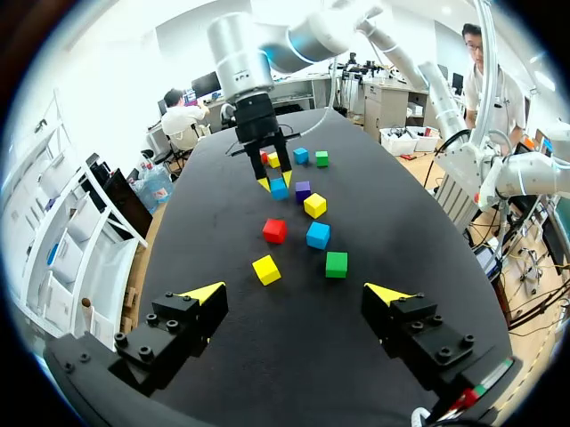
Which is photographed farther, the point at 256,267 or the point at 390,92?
the point at 390,92

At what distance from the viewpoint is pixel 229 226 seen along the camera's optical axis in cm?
37.4

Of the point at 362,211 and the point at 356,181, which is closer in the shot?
the point at 362,211

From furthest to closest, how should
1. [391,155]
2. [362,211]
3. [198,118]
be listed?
[198,118]
[391,155]
[362,211]

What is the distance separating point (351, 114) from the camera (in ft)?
8.077

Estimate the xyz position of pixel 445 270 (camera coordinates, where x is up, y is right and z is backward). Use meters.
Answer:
(-0.092, 0.263, -0.236)

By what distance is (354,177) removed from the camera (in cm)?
42.9

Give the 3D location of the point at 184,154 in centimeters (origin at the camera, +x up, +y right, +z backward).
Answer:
(81.6, -140.1, -202.3)

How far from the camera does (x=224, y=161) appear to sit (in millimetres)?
578

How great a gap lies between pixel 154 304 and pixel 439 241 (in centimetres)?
40.2

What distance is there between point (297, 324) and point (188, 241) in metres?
0.284

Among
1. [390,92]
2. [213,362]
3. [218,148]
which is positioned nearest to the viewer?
[213,362]

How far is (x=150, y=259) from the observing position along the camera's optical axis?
0.338 metres

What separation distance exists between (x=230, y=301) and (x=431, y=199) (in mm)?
460

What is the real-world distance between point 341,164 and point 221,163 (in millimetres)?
384

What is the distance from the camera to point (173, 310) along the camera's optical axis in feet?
0.202

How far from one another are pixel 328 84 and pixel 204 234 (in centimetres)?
309.0

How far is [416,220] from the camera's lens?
12.51 inches

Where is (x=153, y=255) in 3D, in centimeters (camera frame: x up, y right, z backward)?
(-8.9, -32.9, -34.4)

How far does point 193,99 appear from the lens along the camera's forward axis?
2.040m

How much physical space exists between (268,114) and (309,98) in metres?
2.666

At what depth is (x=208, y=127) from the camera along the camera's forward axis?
2054 mm
